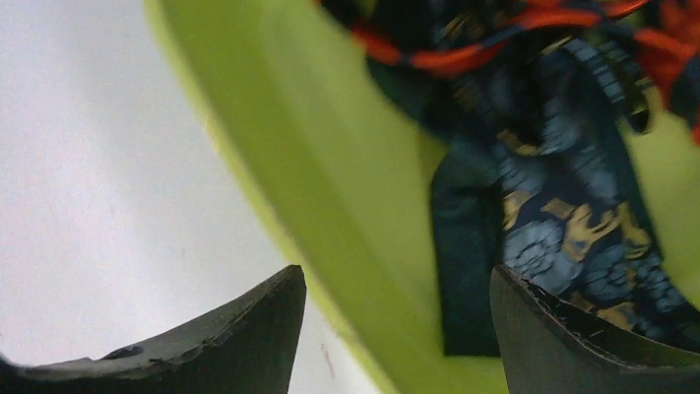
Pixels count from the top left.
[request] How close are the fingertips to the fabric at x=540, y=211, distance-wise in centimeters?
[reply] 12.8 centimeters.
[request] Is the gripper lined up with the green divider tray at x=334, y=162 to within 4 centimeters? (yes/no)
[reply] No.
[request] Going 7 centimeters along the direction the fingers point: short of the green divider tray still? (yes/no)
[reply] Yes.
